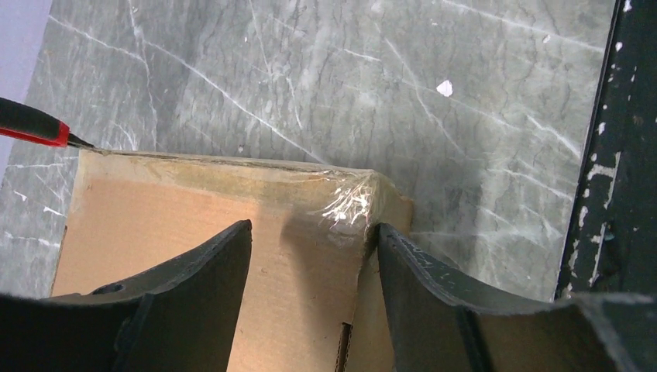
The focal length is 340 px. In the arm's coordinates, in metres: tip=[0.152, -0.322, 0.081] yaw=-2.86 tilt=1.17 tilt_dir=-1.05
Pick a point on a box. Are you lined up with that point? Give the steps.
Box: at (156, 201)
Going straight down, the gripper lands at: (314, 227)
Error right in the picture ≈ -0.118 m
Error up in the picture ≈ 0.021 m
Picture right, in the arm's axes = (cos(yaw), sin(yaw)) = (cos(-2.86), sin(-2.86)) = (-0.961, -0.278)
Picture up, in the arm's axes = (-sin(yaw), cos(yaw)) = (0.278, -0.961)
Move = error right × picture right + error up × picture up = -0.118 × (-0.961, -0.278) + 0.021 × (0.278, -0.961) = (0.119, 0.013) m
Goal = tip + move = (0.152, -0.322) + (0.119, 0.013) = (0.271, -0.309) m
Length of the move = √(0.119² + 0.013²) = 0.120 m
Lined up (within 0.02 m)? 0.120 ≥ 0.02, so no
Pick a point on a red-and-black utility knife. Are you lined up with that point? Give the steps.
Red-and-black utility knife: at (28, 124)
Going straight down, the gripper lands at: (314, 227)
Error right in the picture ≈ -0.168 m
Error up in the picture ≈ 0.062 m
Picture right, in the arm's axes = (cos(yaw), sin(yaw)) = (cos(-2.86), sin(-2.86)) = (-0.961, -0.278)
Picture up, in the arm's axes = (-sin(yaw), cos(yaw)) = (0.278, -0.961)
Move = error right × picture right + error up × picture up = -0.168 × (-0.961, -0.278) + 0.062 × (0.278, -0.961) = (0.179, -0.013) m
Goal = tip + move = (0.152, -0.322) + (0.179, -0.013) = (0.331, -0.335) m
Length of the move = √(0.179² + (-0.013)²) = 0.179 m
Lined up (within 0.02 m)? 0.179 ≥ 0.02, so no
